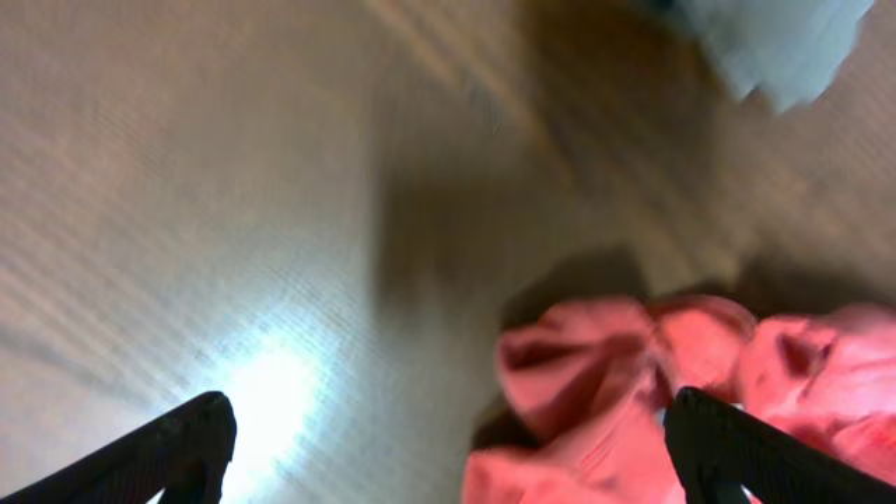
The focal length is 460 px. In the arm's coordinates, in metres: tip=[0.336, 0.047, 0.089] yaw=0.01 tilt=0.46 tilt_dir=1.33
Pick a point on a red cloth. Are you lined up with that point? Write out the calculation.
Red cloth: at (595, 366)
Where the gripper would land: (420, 328)
Offset right in the picture ≈ 0.071 m
Offset up in the picture ≈ -0.013 m
Picture right, in the arm's axes = (cos(yaw), sin(yaw)) = (cos(0.01), sin(0.01)) = (1.000, 0.010)
Picture up, in the arm's axes = (-sin(yaw), cos(yaw)) = (-0.010, 1.000)
Move = offset right × picture right + offset up × picture up = 0.071 × (1.000, 0.010) + (-0.013) × (-0.010, 1.000) = (0.071, -0.012) m
Target = tip + move = (0.336, 0.047) + (0.071, -0.012) = (0.407, 0.035) m
Length of the move = √(0.071² + (-0.012)²) = 0.072 m
Lined up (within 0.02 m)? 0.072 ≥ 0.02, so no
